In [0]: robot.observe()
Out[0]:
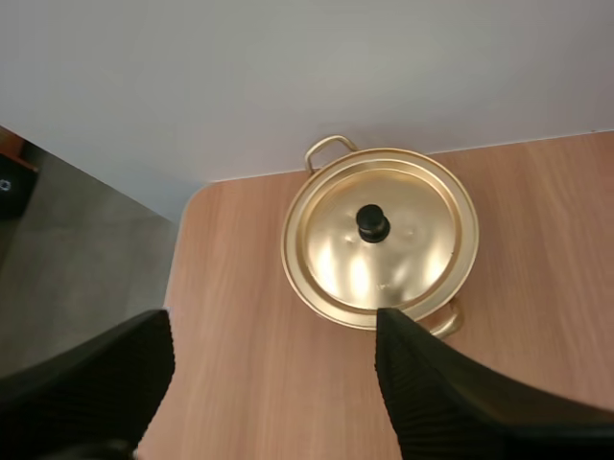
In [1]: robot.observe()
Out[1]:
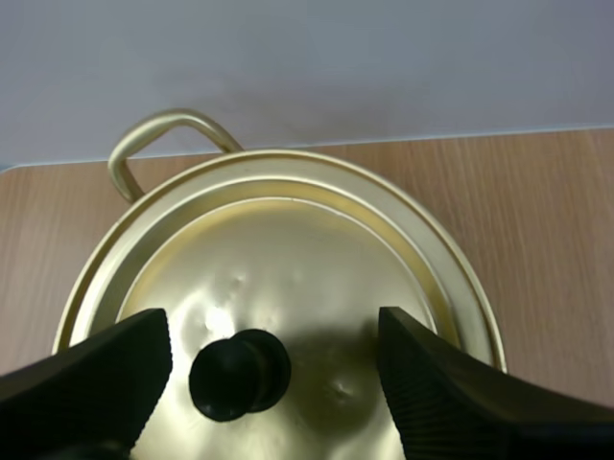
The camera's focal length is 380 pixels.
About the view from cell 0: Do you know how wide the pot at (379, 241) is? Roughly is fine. approx. 17 centimetres
